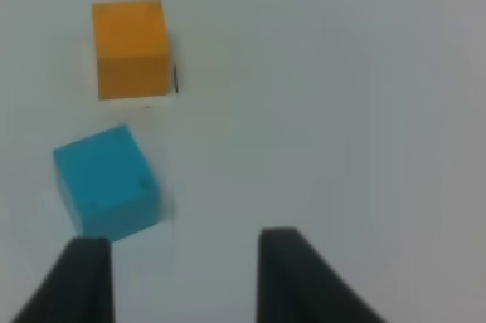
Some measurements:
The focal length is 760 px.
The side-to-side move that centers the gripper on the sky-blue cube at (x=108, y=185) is 0.7 inches to the left.
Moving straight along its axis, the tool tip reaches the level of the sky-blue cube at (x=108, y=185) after 8.6 inches.
